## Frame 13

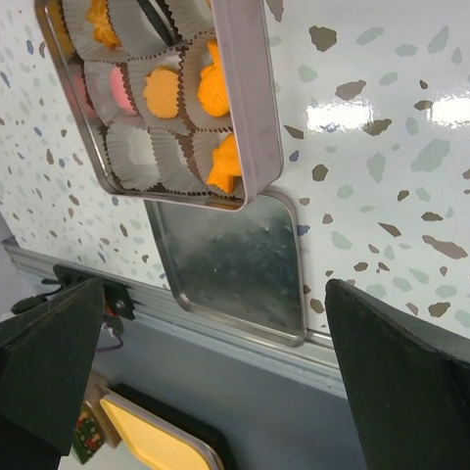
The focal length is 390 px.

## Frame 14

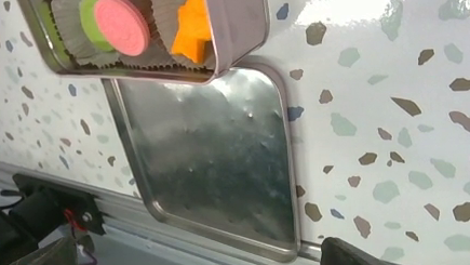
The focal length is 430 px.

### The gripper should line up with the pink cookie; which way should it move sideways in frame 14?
Left

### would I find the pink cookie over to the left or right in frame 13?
Left

